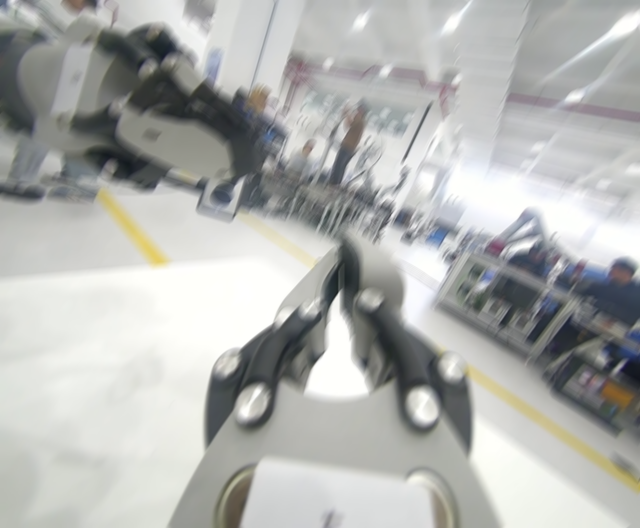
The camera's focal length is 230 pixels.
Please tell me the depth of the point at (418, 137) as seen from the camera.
I'd estimate 20.1 feet.
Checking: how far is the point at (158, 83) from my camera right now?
Estimated at 0.3 feet.
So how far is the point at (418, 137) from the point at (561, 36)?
Estimated: 10.0 feet.
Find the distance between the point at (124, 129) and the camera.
Looks like 0.3 feet.
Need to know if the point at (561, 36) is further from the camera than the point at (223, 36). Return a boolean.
false
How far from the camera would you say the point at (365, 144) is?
It's 13.6 feet away.
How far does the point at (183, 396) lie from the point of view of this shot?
Its depth is about 0.9 feet.
